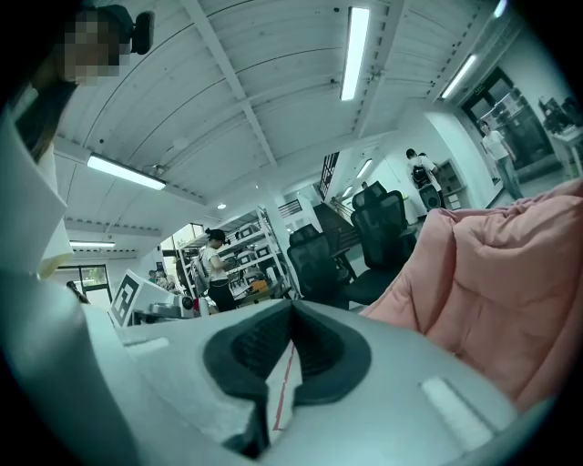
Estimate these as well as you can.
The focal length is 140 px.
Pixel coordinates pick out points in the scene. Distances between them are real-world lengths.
For the log: distance between the point at (335, 223) and the point at (238, 184)? No need to be exact.

4.3 meters.

Looking at this photo, what's the depth of the point at (384, 122)? No need to be exact.

2.5 meters.

What distance is the point at (368, 120) from the camera at? No need to be exact.

2.1 meters.

Does the point at (238, 184) or the point at (339, 254) sit farther from the camera?

The point at (238, 184).

Is the point at (284, 239) nearer than 2 meters to the camera or not? Answer yes or no.

No.

